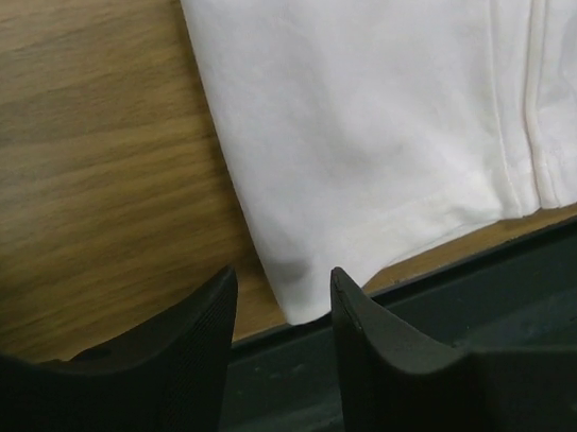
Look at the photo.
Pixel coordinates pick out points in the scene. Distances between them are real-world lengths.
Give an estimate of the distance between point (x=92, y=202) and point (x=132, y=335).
73 mm
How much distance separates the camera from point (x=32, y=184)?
136 mm
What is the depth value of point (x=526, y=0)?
157 mm
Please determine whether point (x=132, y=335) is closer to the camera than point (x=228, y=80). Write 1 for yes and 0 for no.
1
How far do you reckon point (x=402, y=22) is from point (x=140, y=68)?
93 mm
